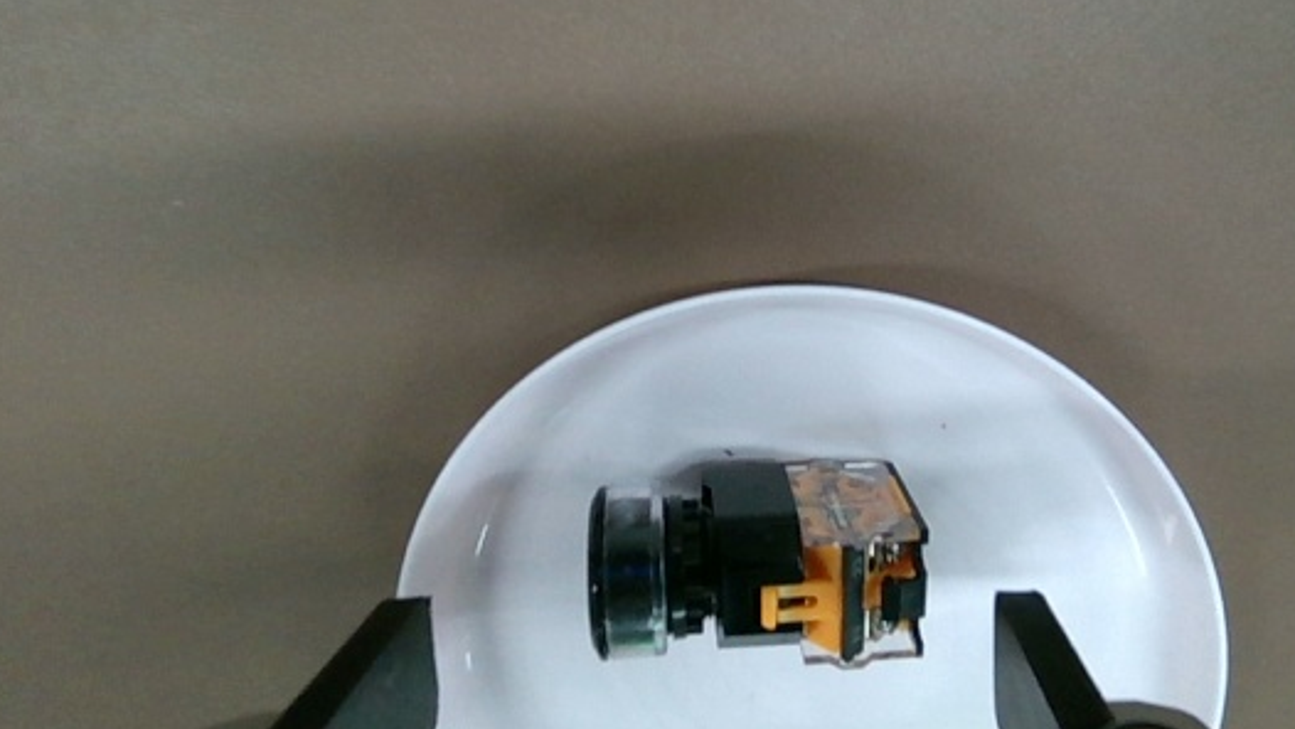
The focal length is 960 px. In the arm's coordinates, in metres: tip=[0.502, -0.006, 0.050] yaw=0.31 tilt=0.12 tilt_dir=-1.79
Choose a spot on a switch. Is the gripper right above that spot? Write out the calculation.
Switch: pixel (757, 562)
Going straight down, the gripper lands at: (726, 548)
Gap right in the image ≈ 0.006 m
Gap up in the image ≈ -0.002 m
Image right, in the arm's axes = (cos(yaw), sin(yaw)) = (cos(0.31), sin(0.31)) = (0.952, 0.305)
Image up, in the arm's axes = (-sin(yaw), cos(yaw)) = (-0.305, 0.952)
Move = gap right × image right + gap up × image up = 0.006 × (0.952, 0.305) + (-0.002) × (-0.305, 0.952) = (0.006, 0.000) m
Goal = tip + move = (0.502, -0.006) + (0.006, 0.000) = (0.508, -0.006) m
Distance to move = √(0.006² + 0.000²) = 0.006 m
Lined up (within 0.02 m)? 0.006 < 0.02, so yes
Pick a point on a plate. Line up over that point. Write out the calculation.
Plate: pixel (1064, 461)
Going straight down, the gripper lands at: (726, 548)
Gap right in the image ≈ 0.072 m
Gap up in the image ≈ 0.005 m
Image right, in the arm's axes = (cos(yaw), sin(yaw)) = (cos(0.31), sin(0.31)) = (0.952, 0.305)
Image up, in the arm's axes = (-sin(yaw), cos(yaw)) = (-0.305, 0.952)
Move = gap right × image right + gap up × image up = 0.072 × (0.952, 0.305) + 0.005 × (-0.305, 0.952) = (0.067, 0.027) m
Goal = tip + move = (0.502, -0.006) + (0.067, 0.027) = (0.569, 0.021) m
Distance to move = √(0.067² + 0.027²) = 0.072 m
Lined up already (within 0.02 m)? 0.072 ≥ 0.02, so no
